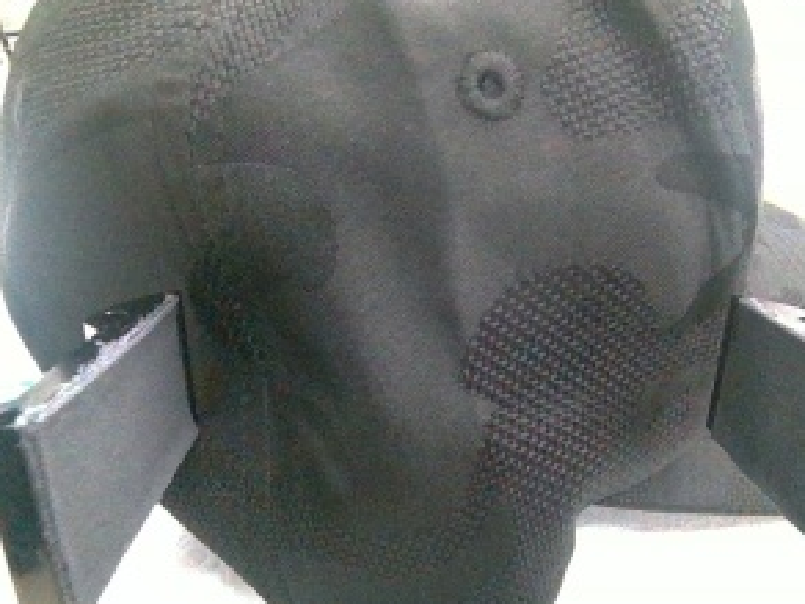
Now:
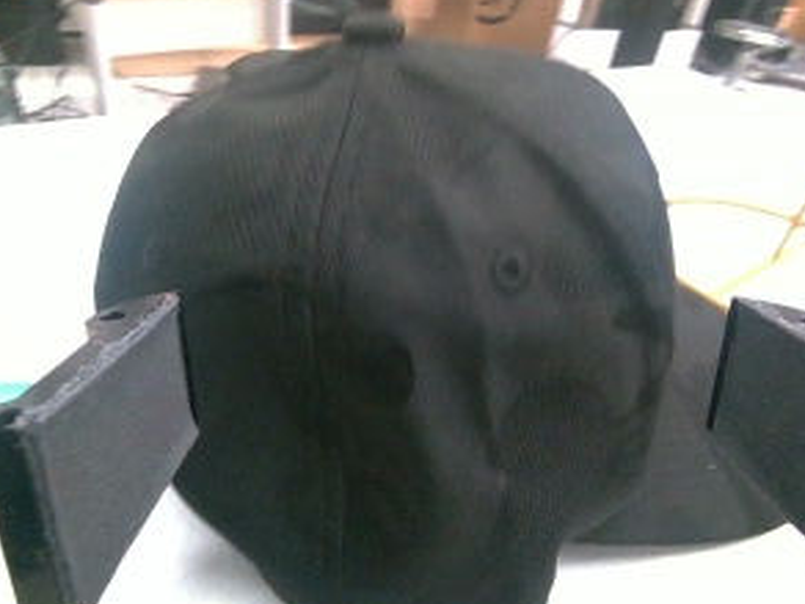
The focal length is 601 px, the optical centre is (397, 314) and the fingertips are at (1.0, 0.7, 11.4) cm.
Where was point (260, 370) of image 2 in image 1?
[137, 243]
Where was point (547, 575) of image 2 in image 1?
[559, 547]
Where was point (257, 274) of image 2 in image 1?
[120, 100]
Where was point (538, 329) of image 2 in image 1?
[536, 177]
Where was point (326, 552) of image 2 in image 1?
[252, 502]
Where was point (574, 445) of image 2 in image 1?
[597, 364]
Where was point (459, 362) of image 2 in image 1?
[408, 224]
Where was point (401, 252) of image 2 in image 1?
[318, 56]
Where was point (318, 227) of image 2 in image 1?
[199, 27]
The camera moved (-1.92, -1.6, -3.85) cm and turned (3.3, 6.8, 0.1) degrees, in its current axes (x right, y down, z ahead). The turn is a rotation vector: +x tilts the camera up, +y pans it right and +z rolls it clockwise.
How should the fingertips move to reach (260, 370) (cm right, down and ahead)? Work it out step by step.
Same point in image 1: (137, 243)
Lens distortion: small
With the camera's turn undone = (137, 243) rotated by (-3.3, -6.8, -0.1) degrees = (49, 275)
Parallax in x = 49 - 260 = -211 px
Pixels from centre = 49 - 397 = -348 px
Depth = (focal length * move right - pixels from centre * move ahead) / parallax = (601 * (-1.92) - (-348) * (-3.85)) / (-211) = (-1153.92 - 1339.8) / (-211) = -2493.72 / (-211) = 11.8 cm
Right of the camera = (x - centre x) * depth / focal length = (260 - 397) * 11.8 / 601 = -2.7 cm
Down from the camera = (y - centre y) * depth / focal length = (370 - 314) * 11.8 / 601 = 1.1 cm
From the fingertips = (right, down, depth) - fingertips = (-2.7, 1.1, 11.8) - (1.0, 0.7, 11.4) = (-3.7, 0.4, 0.4) cm
Would closing now pinch that exact spot? maybe
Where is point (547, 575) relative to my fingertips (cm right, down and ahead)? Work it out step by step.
Same point in image 1: (559, 547)
Lens distortion: small
With the camera's turn undone = (559, 547) rotated by (-3.3, -6.8, -0.1) degrees = (488, 581)
Parallax in x = 488 - 547 = -59 px
Pixels from centre = 488 - 397 = 91 px
Depth = (focal length * move right - pixels from centre * move ahead) / parallax = (601 * (-1.92) - 91 * (-3.85)) / (-59) = (-1153.92 - (-350.35)) / (-59) = -803.57 / (-59) = 13.6 cm
Right of the camera = (x - centre x) * depth / focal length = (547 - 397) * 13.6 / 601 = 3.4 cm
Down from the camera = (y - centre y) * depth / focal length = (575 - 314) * 13.6 / 601 = 5.9 cm
From the fingertips = (right, down, depth) - fingertips = (3.4, 5.9, 13.6) - (1.0, 0.7, 11.4) = (2.4, 5.2, 2.2) cm
Would closing now pinch that exact spot? no
